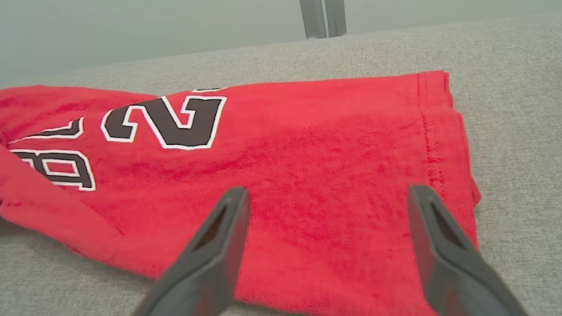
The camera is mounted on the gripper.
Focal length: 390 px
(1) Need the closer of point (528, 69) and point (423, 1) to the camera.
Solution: I'd say point (528, 69).
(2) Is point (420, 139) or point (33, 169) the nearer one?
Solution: Point (420, 139), I think.
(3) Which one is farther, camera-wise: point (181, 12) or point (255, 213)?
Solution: Probably point (181, 12).
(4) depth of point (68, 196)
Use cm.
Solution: 24.3 centimetres or so.
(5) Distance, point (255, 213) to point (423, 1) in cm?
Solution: They're about 58.0 centimetres apart.
